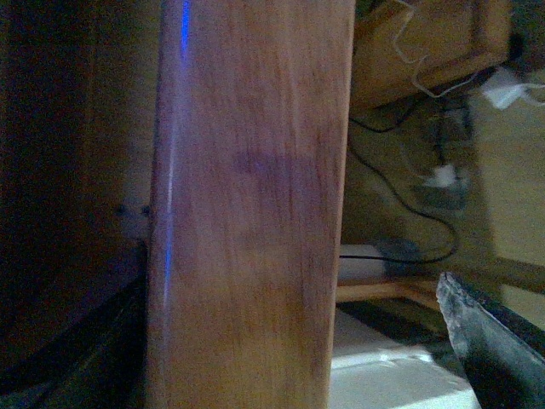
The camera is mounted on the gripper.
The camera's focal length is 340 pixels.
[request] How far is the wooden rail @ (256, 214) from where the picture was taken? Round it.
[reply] roughly 0.07 metres
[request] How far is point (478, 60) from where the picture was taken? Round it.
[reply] roughly 0.65 metres
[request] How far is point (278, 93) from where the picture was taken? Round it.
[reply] roughly 0.07 metres
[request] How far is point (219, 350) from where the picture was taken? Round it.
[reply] roughly 0.07 metres
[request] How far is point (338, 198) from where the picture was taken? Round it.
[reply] roughly 0.08 metres
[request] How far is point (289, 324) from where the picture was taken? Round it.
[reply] roughly 0.08 metres
